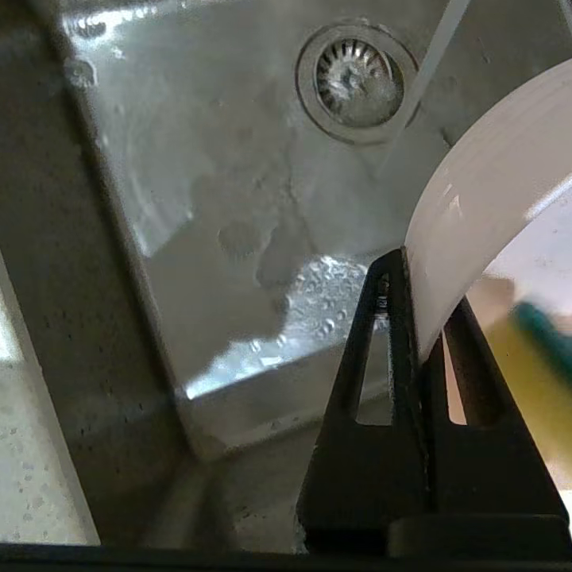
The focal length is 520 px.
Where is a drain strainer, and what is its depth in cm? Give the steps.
Location: (356, 64)
Edges: (298, 63), (403, 99)
Size in the image = √((403 − 298)² + (99 − 63)²) = 111 px
Actual size ≈ 10.2 cm
Distance = focal length × actual size ÷ size in the image = 520 × 10.2 ÷ 111 = 47.8 cm
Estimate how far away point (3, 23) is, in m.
0.322
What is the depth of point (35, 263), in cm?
24.7
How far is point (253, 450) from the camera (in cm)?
41.4
